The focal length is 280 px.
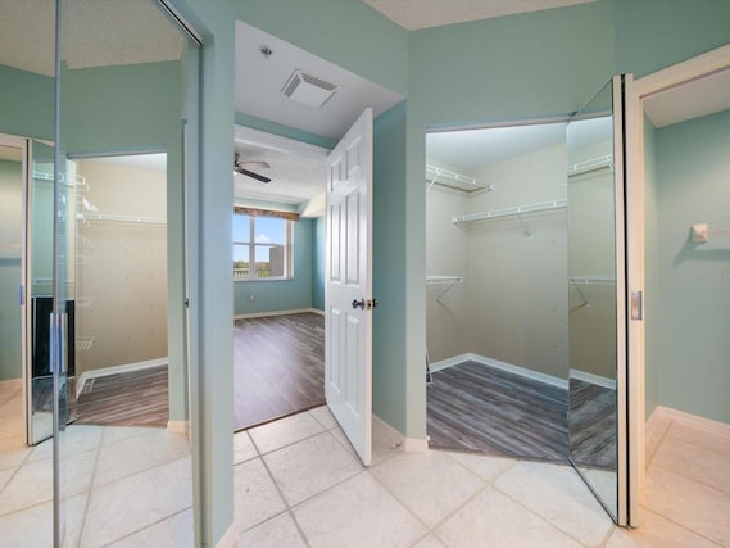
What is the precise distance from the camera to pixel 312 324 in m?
5.64

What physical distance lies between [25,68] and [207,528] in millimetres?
1874

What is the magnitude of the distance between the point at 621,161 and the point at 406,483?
6.21 ft

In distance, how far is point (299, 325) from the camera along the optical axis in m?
5.52

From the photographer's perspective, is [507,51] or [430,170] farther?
[430,170]

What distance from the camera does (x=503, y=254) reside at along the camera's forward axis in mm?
3143

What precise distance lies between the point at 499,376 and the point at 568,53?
2.73m

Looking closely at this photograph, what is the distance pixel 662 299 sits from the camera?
2.14m

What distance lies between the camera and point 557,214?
275 centimetres

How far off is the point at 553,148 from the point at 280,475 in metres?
3.56

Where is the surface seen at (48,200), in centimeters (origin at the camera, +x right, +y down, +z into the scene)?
(-120, -28, 103)

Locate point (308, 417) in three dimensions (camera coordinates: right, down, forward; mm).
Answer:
(-449, 1126, 2162)

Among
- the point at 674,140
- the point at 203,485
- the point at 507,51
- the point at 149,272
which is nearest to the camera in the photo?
the point at 203,485

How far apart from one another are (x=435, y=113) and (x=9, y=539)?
2857 millimetres

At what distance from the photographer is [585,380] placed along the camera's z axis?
1.67 m

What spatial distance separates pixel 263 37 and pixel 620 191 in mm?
1784

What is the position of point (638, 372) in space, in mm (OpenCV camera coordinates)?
(1197, 432, 1228)

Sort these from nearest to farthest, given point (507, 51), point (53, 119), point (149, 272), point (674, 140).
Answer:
point (53, 119)
point (149, 272)
point (507, 51)
point (674, 140)

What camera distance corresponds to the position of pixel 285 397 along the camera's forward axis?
99.0 inches

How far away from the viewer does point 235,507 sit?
4.45 feet

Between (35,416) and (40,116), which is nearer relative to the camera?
(40,116)

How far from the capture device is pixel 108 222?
1220mm

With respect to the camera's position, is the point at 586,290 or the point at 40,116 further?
the point at 586,290
